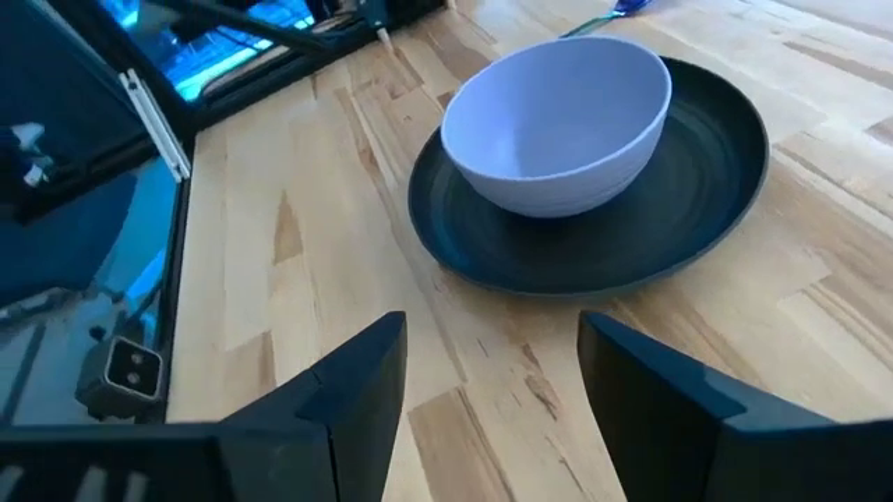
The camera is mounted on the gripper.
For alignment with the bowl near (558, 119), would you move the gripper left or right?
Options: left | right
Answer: right
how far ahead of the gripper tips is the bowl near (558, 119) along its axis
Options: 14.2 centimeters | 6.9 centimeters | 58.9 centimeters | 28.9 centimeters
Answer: 28.9 centimeters
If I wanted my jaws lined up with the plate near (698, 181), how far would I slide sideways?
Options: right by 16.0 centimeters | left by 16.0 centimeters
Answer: right by 16.0 centimeters
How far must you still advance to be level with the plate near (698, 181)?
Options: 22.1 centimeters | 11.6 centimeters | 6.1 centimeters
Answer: 22.1 centimeters
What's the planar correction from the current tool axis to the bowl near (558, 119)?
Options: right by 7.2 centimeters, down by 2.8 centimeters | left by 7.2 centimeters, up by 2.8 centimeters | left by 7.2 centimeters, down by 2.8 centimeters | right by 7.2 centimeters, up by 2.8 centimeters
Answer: right by 7.2 centimeters, up by 2.8 centimeters
